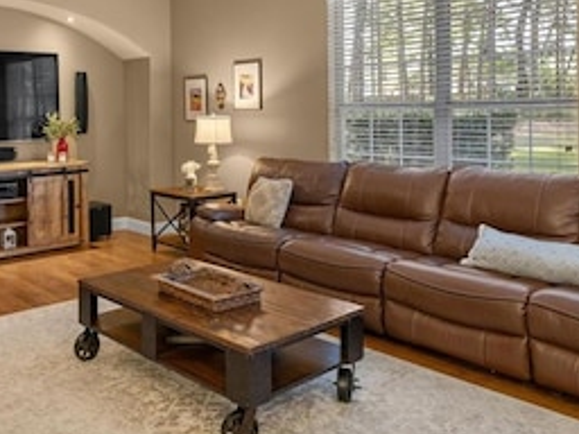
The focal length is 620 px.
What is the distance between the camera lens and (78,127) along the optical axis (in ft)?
20.6

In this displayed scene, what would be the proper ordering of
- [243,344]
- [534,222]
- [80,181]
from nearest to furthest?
[243,344] → [534,222] → [80,181]

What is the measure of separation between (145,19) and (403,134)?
9.82ft

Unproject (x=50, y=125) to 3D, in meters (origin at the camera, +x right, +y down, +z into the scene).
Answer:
(-2.36, -0.89, 5.75)

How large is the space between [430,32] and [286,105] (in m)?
1.41

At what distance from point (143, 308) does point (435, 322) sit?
1.60 m

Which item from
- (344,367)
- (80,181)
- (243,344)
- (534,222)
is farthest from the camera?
(80,181)

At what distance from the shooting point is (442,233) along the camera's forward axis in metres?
4.20

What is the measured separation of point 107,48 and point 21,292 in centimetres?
326

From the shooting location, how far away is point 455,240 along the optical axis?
413 centimetres

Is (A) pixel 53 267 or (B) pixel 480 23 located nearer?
(B) pixel 480 23

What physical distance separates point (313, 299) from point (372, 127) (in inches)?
87.3

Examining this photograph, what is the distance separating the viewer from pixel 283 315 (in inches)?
117

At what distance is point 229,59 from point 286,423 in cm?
388

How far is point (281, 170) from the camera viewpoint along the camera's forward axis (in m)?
5.09

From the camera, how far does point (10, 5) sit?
17.7 ft

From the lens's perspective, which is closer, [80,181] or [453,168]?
[453,168]

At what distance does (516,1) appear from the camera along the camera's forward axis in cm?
421

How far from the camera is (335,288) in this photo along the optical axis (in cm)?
405

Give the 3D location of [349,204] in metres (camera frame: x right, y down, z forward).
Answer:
(0.39, -0.12, 4.65)

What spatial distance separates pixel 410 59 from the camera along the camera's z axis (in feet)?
15.6

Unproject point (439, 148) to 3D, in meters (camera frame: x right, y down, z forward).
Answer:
(1.04, -0.53, 4.77)

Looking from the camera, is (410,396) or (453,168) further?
(453,168)
